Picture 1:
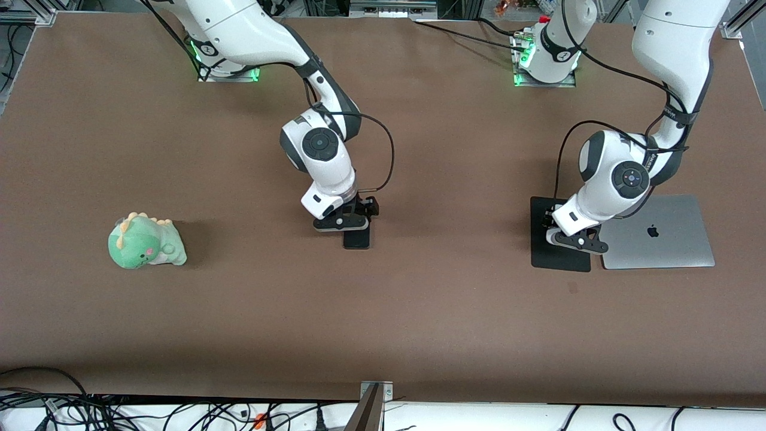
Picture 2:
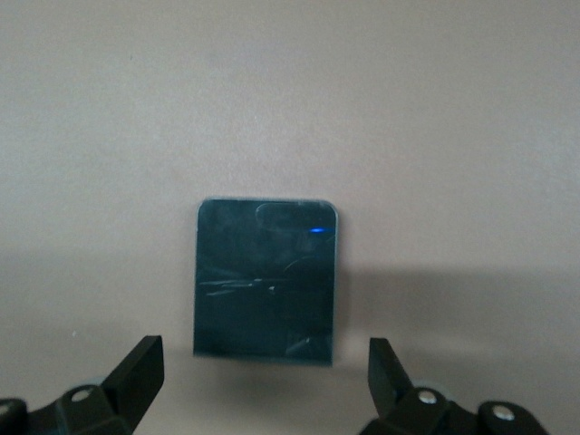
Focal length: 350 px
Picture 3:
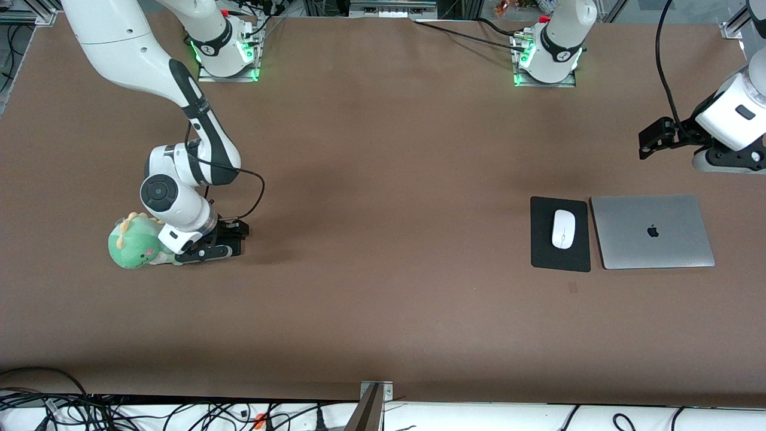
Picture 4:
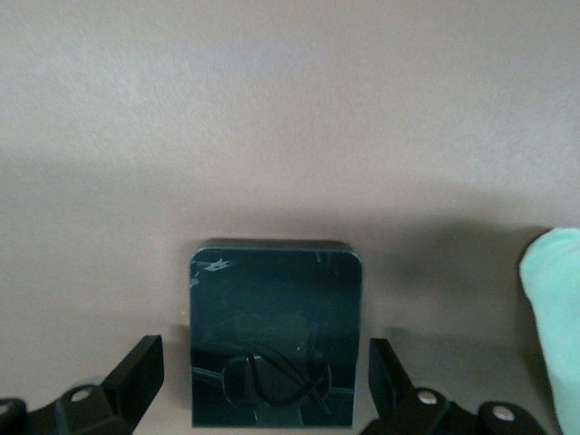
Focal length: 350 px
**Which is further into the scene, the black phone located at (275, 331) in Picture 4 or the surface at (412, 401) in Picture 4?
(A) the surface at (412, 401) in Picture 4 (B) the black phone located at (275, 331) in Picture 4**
B

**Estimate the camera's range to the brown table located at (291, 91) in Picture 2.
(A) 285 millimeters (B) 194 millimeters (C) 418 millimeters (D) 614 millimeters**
B

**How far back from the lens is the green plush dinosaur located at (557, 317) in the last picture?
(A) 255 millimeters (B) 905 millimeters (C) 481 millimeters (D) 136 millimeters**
D

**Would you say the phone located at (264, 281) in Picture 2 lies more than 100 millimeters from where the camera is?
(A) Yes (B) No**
A

